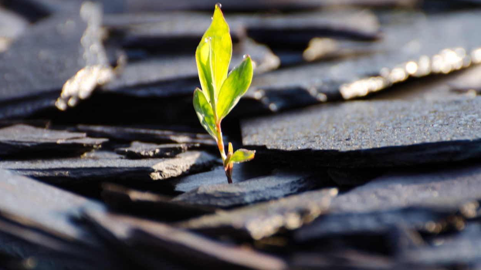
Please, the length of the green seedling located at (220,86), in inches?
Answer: That's around 1.4 inches.
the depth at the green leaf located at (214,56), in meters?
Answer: Depth: 0.166 meters.
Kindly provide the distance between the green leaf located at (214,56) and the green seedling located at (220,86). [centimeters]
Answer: My estimate is 0.7 centimeters.
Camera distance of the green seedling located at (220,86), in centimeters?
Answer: 16.8 centimeters or so.
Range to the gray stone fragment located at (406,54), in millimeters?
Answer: 221 millimeters or so.
